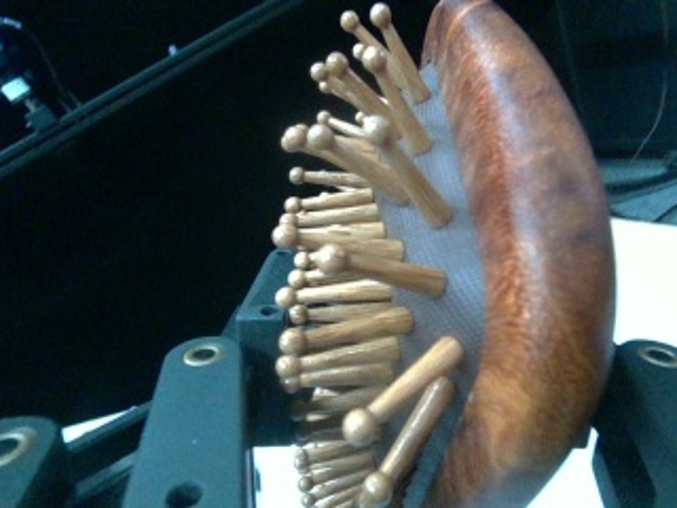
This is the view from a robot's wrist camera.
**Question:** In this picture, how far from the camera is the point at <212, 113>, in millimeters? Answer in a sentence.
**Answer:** The depth of the point at <212, 113> is 1074 millimeters.

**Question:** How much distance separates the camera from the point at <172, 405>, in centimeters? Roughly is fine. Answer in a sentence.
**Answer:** From where the picture was taken, the point at <172, 405> is about 7 centimeters away.

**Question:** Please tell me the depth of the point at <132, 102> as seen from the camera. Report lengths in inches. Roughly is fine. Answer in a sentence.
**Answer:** Relative to the camera, the point at <132, 102> sits at a depth of 39 inches.

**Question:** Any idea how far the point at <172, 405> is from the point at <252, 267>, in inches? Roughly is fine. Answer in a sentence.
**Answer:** distance from the point at <172, 405> to the point at <252, 267> is roughly 46 inches

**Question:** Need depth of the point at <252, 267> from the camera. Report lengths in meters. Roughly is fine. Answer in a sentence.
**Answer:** Along the camera's viewing axis, the point at <252, 267> is 1.21 meters out.

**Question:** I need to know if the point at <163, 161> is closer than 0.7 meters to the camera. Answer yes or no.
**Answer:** No

